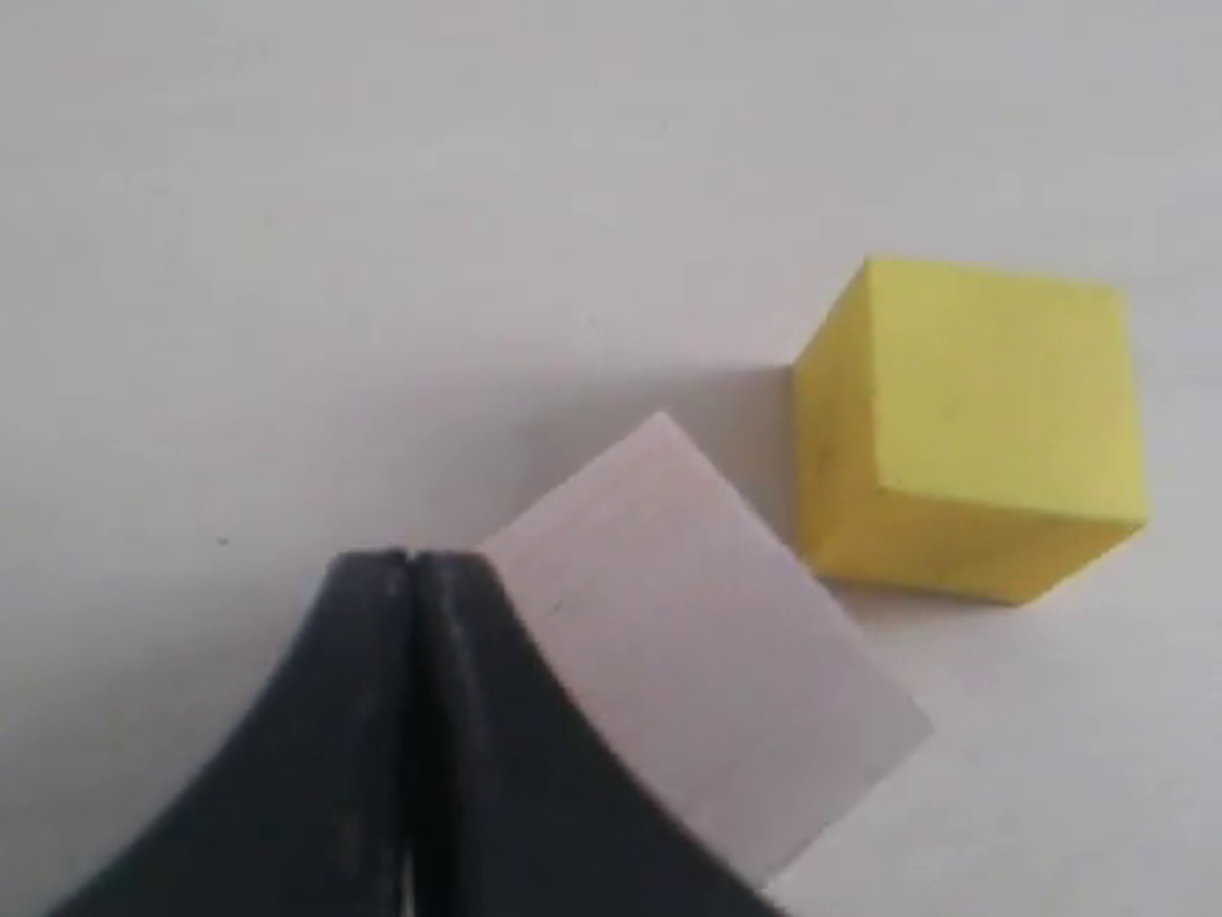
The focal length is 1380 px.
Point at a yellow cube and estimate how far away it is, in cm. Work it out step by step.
Position in the image: (965, 394)
Opposite edges: (798, 407), (1142, 455)
Span in the image = sqrt((1142 - 798)^2 + (455 - 407)^2) = 347 px
Physical span ≈ 8.0 cm
Distance = focal length * physical span / span in the image = 1380 * 8.0 / 347 = 31.8 cm
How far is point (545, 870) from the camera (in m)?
0.071
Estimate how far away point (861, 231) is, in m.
0.398
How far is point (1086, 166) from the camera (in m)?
0.411
